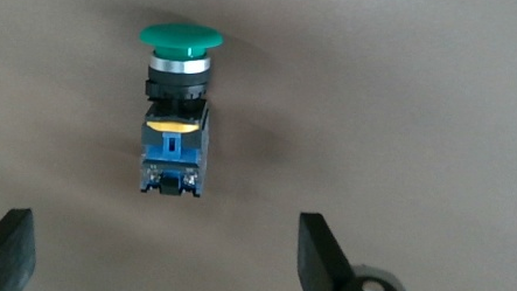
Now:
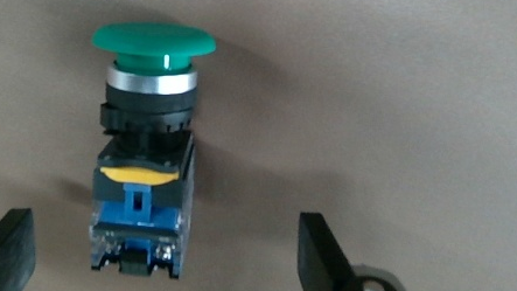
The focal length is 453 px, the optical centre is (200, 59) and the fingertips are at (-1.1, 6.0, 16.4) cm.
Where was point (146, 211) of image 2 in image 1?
[177, 151]
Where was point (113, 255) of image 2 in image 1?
[155, 182]
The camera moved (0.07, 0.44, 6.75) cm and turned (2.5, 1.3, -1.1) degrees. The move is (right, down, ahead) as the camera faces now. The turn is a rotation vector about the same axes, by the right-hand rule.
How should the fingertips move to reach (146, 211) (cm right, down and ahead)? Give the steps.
Match in image 1: (177, 151)
Lens distortion: small
Without the rotation = (177, 151) rotated by (-2.5, -1.3, 1.1) degrees = (164, 171)
Shift in y = 171 - 211 = -40 px
Pixels from centre = 171 - 59 = 112 px
Depth = (focal length × move down - pixels from centre × move ahead) / shift = (453 × 0.44 - 112 × 6.75) / (-40) = (199.32 - 756) / (-40) = -556.68 / (-40) = 13.9 cm
Right of the camera = (x - centre x) × depth / focal length = (146 - 200) × 13.9 / 453 = -1.7 cm
Down from the camera = (y - centre y) × depth / focal length = (211 - 59) × 13.9 / 453 = 4.7 cm
From the fingertips = (right, down, depth) - fingertips = (-1.7, 4.7, 13.9) - (-1.1, 6.0, 16.4) = (-0.6, -1.3, -2.5) cm
If I closed now, would that point be between the fingertips? maybe
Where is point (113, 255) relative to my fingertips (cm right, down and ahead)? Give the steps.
Match in image 1: (155, 182)
Lens distortion: small
Without the rotation = (155, 182) rotated by (-2.5, -1.3, 1.1) degrees = (141, 203)
Shift in y = 203 - 255 = -52 px
Pixels from centre = 203 - 59 = 144 px
Depth = (focal length × move down - pixels from centre × move ahead) / shift = (453 × 0.44 - 144 × 6.75) / (-52) = (199.32 - 972) / (-52) = -772.68 / (-52) = 14.9 cm
Right of the camera = (x - centre x) × depth / focal length = (113 - 200) × 14.9 / 453 = -2.9 cm
Down from the camera = (y - centre y) × depth / focal length = (255 - 59) × 14.9 / 453 = 6.4 cm
From the fingertips = (right, down, depth) - fingertips = (-2.9, 6.4, 14.9) - (-1.1, 6.0, 16.4) = (-1.8, 0.4, -1.5) cm
If I closed now, would that point be between the fingertips? yes
